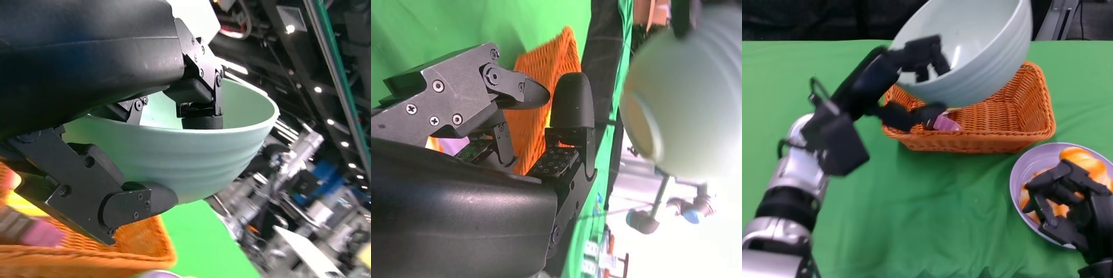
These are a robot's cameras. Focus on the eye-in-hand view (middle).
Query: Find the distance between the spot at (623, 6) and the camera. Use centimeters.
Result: 112.7
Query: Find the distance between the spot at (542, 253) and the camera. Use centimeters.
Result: 9.5
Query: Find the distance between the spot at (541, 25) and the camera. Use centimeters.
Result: 44.0
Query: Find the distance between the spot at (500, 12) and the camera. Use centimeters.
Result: 31.1
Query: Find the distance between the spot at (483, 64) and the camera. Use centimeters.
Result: 10.8
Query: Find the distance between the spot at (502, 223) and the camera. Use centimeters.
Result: 7.8
